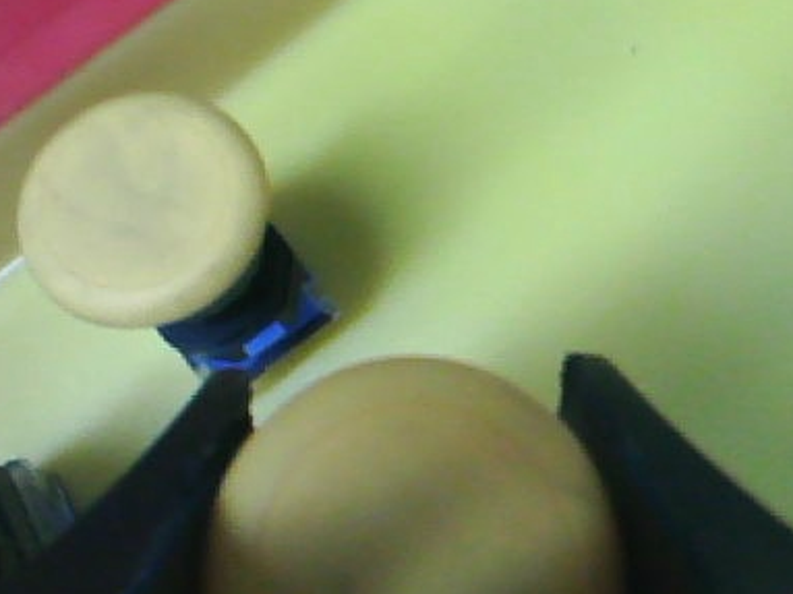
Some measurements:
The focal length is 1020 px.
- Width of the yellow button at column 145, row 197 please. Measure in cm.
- 3.7 cm
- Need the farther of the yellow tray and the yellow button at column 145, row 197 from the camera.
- The yellow tray
